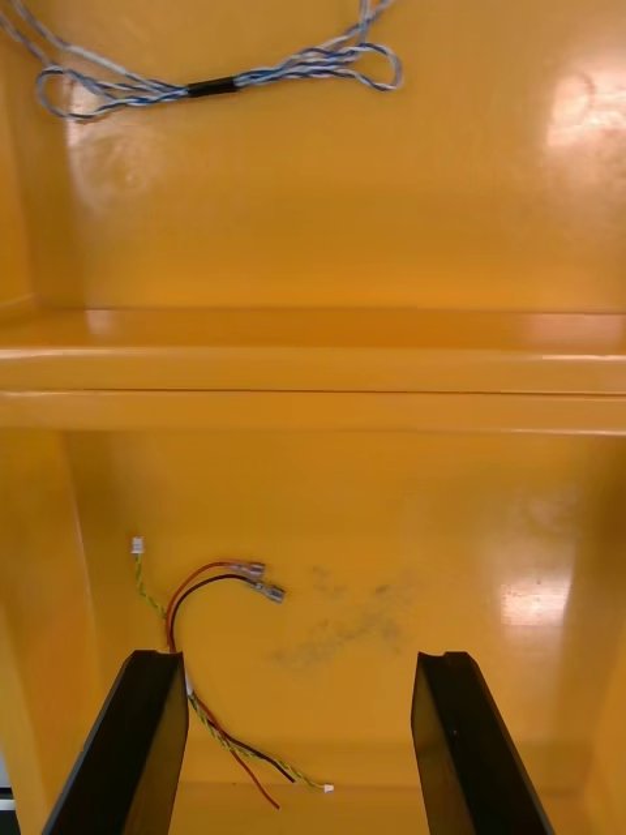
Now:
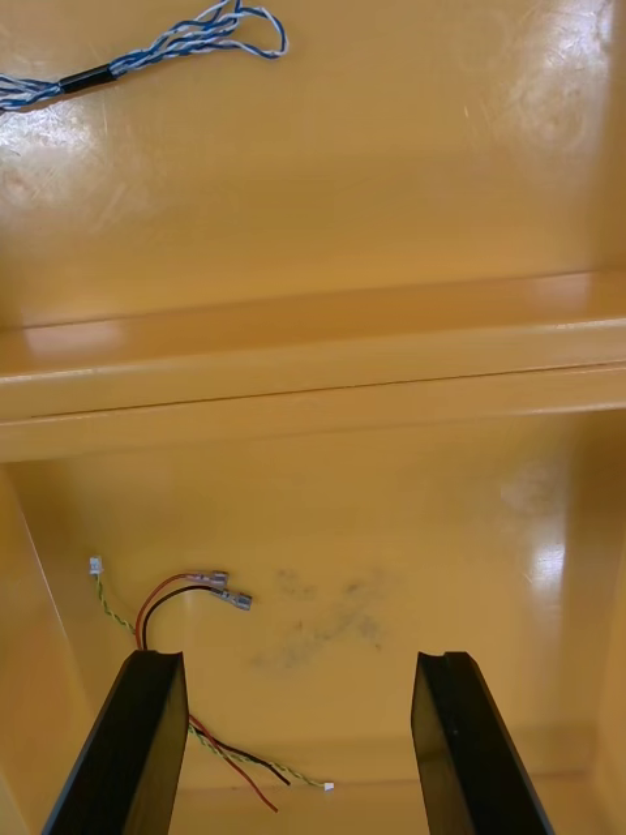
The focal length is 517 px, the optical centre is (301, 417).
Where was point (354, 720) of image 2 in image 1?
[363, 722]
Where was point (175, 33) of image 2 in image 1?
[301, 57]
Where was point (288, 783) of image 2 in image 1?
[293, 781]
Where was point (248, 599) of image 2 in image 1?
[281, 592]
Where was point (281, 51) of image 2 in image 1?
[392, 85]
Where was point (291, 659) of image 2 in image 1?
[312, 656]
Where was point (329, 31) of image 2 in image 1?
[437, 74]
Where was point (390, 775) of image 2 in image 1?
[390, 781]
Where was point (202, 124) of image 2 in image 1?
[310, 141]
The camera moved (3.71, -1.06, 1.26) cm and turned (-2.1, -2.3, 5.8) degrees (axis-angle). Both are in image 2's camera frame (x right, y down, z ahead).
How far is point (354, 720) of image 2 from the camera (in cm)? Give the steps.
Same point in image 1: (363, 722)
Lens distortion: small
With the camera's turn undone = (363, 722) rotated by (2.1, 2.3, -5.8) degrees = (412, 690)
Disparity in x = 412 − 354 = 58 px
Pixels from centre = 412 − 301 = 111 px
Depth = (focal length × move right − pixels from centre × move ahead) ÷ disparity = (517 × 3.71 − 111 × 1.26) ÷ 58 = (1918.07 − 139.86) ÷ 58 = 1778.21 ÷ 58 = 30.7 cm
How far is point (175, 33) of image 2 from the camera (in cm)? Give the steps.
Same point in image 1: (301, 57)
Lens distortion: small
With the camera's turn undone = (301, 57) rotated by (2.1, 2.3, -5.8) degrees = (284, 29)
Disparity in x = 284 − 175 = 109 px
Pixels from centre = 284 − 301 = -17 px
Depth = (focal length × move right − pixels from centre × move ahead) ÷ disparity = (517 × 3.71 − (-17) × 1.26) ÷ 109 = (1918.07 − (-21.42)) ÷ 109 = 1939.49 ÷ 109 = 17.8 cm
